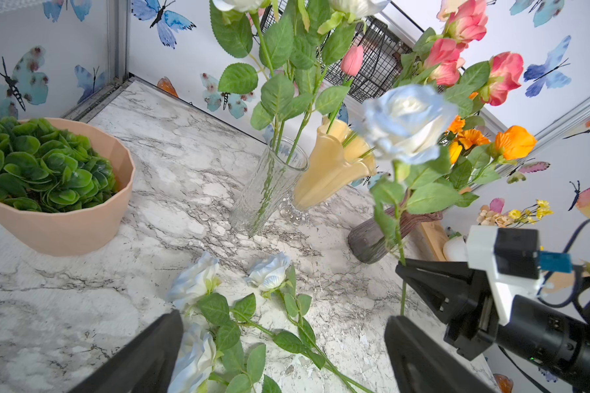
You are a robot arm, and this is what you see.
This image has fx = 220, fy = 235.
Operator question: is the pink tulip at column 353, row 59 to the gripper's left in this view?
No

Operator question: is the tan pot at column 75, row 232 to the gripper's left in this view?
Yes

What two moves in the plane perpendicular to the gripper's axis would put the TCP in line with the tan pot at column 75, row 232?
241 mm left / 59 mm down

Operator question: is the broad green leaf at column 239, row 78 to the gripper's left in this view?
Yes

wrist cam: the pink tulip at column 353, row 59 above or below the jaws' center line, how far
119 mm up

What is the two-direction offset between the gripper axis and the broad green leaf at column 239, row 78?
52 mm left / 91 mm up

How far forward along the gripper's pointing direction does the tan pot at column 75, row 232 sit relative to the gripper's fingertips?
151 mm

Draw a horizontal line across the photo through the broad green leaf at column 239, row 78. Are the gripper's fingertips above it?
No

